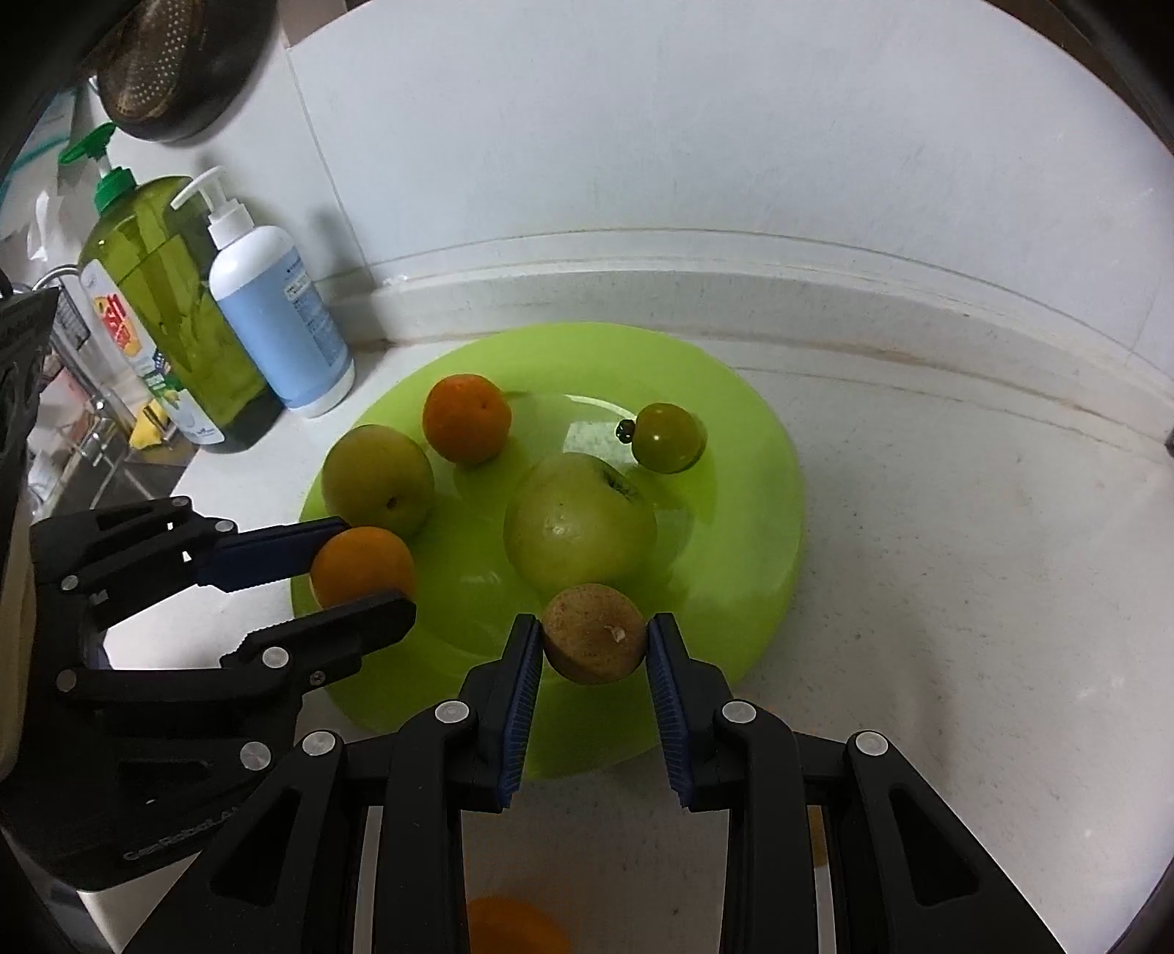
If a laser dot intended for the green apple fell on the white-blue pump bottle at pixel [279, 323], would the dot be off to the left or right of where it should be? Left
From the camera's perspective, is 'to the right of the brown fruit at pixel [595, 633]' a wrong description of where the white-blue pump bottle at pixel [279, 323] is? Yes
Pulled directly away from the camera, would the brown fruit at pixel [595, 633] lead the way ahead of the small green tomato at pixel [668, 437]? No
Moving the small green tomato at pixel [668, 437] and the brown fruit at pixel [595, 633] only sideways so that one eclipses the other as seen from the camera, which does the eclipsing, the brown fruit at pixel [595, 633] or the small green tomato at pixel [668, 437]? The brown fruit
